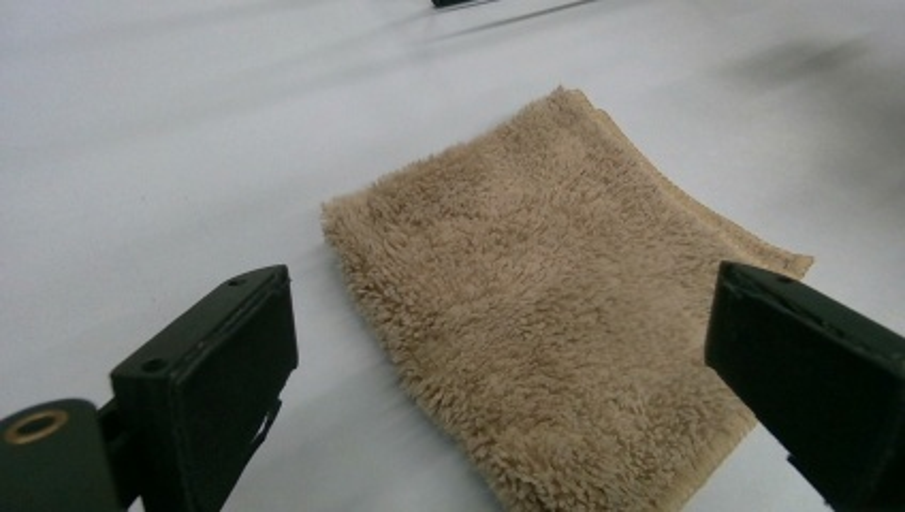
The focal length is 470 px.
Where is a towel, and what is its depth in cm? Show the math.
Position in the image: (556, 310)
Edge pixels: (411, 164), (733, 447)
Apparent size = √((733 − 411)² + (447 − 164)²) = 429 px
True size ≈ 13.1 cm
Depth = focal length × true size ÷ apparent size = 470 × 13.1 ÷ 429 = 14.4 cm
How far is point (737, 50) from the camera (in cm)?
26.8
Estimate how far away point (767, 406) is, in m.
0.079
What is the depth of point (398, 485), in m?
0.124
